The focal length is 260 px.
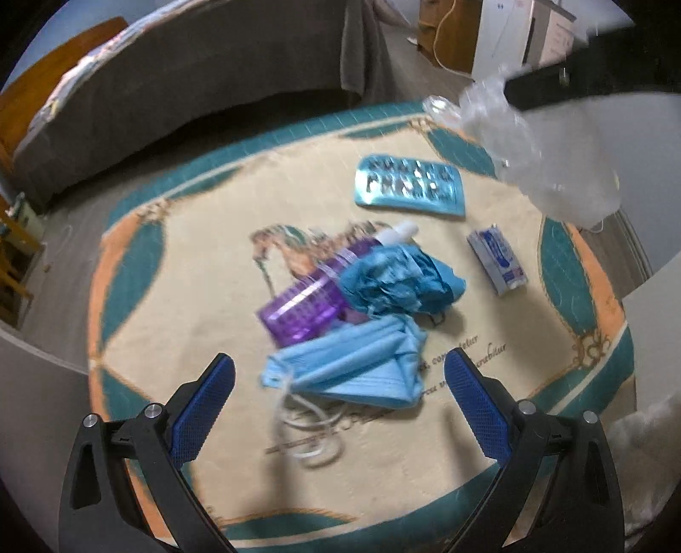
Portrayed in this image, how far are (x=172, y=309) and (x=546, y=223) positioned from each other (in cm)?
34.2

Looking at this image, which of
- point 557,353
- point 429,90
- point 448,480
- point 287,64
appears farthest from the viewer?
point 429,90

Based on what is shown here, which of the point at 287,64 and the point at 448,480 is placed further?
the point at 287,64

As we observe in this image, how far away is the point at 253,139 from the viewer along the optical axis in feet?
0.861

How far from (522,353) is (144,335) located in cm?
29.0

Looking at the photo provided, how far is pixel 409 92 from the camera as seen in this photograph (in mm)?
808

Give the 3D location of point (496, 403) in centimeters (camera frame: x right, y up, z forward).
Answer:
(5.2, -4.1, 7.0)

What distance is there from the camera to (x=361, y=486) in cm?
11.8

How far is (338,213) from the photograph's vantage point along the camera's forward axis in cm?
21.4

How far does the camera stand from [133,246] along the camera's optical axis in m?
0.210

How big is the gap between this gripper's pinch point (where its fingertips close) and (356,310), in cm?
2.7

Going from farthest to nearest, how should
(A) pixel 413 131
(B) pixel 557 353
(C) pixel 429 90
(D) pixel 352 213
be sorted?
(C) pixel 429 90 → (A) pixel 413 131 → (D) pixel 352 213 → (B) pixel 557 353

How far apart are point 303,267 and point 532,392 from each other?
7.53 inches

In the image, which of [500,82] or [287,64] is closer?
[500,82]

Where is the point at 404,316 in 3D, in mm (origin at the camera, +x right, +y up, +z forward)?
(35, -20, 141)

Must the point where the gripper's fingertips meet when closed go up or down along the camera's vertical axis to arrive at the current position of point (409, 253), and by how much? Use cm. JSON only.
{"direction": "up", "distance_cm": 5.0}

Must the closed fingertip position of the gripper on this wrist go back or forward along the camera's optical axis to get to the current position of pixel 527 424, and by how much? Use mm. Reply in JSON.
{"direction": "back", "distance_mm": 75}

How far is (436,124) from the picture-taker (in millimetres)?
262

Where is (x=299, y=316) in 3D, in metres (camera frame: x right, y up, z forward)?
(-0.023, -0.020, 0.144)

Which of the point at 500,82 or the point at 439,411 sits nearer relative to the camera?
the point at 500,82

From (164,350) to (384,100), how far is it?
79.1 cm

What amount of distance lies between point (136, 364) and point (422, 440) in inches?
8.48

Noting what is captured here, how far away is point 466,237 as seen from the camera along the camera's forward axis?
19.4cm

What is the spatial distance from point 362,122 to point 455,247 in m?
0.183

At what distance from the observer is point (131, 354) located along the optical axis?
0.159 m

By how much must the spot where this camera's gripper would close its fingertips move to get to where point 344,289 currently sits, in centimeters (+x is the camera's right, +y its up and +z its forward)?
(0.2, 3.0, 1.4)

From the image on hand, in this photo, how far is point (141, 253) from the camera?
20.6 cm
